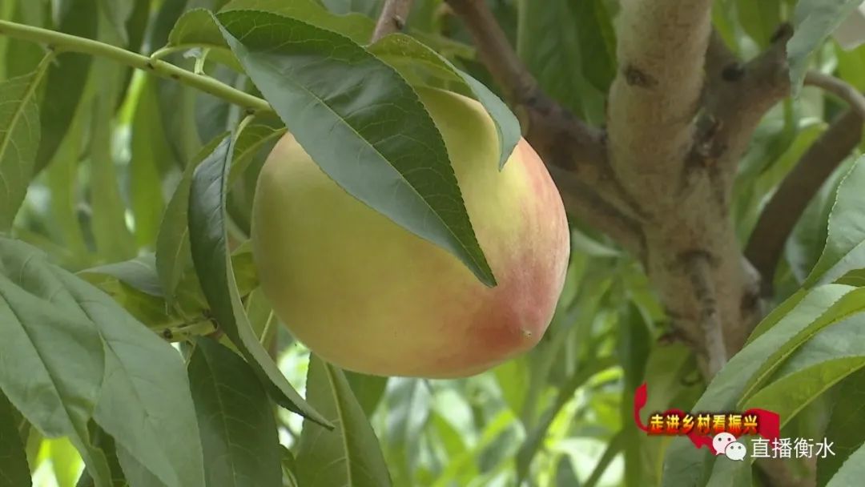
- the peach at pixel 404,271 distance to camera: 38 cm
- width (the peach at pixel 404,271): 8 cm
